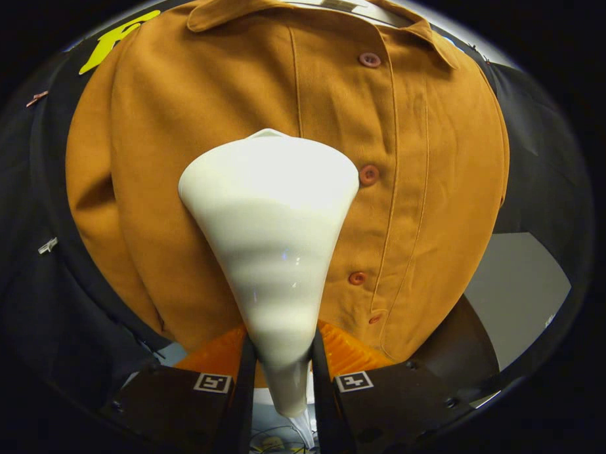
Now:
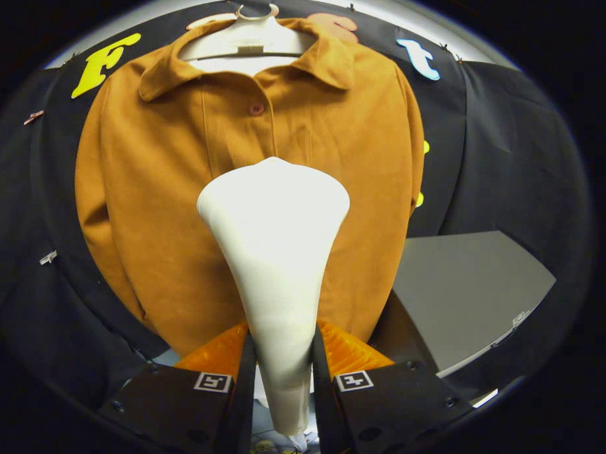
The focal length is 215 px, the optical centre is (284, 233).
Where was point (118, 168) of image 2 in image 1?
[137, 118]
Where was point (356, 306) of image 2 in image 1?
[428, 311]
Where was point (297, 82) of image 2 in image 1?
[410, 47]
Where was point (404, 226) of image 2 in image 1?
[492, 225]
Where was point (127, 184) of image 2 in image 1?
[151, 141]
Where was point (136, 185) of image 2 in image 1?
[168, 143]
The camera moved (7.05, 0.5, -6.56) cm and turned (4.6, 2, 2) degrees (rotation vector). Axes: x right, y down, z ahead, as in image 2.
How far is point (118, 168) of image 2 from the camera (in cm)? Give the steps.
In image 1: (137, 118)
Lens distortion: too large to triangulate
Depth ≈ 15.4 cm
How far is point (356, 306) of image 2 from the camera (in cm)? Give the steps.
In image 1: (428, 311)
Lens distortion: too large to triangulate
Depth ≈ 25.6 cm
